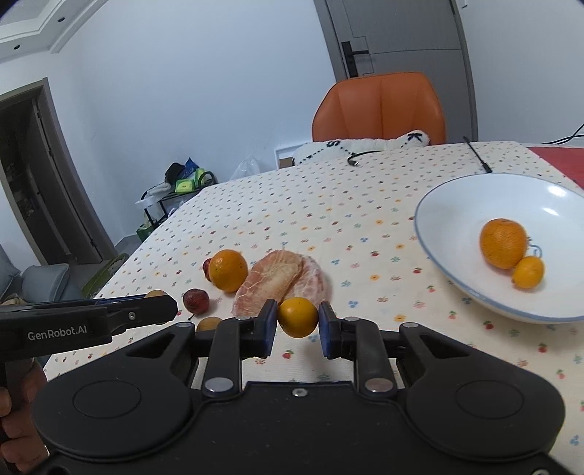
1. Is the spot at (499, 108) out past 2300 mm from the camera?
no
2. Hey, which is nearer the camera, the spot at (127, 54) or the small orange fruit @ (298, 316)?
the small orange fruit @ (298, 316)
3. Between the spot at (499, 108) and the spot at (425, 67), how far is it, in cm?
Best guess: 52.7 cm.
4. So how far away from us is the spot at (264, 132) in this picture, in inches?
It's roughly 67.5 in from the lens.
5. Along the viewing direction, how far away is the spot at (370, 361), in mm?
It's about 68 mm away.
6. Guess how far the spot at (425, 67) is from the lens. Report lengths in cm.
Depth: 128.6 cm.
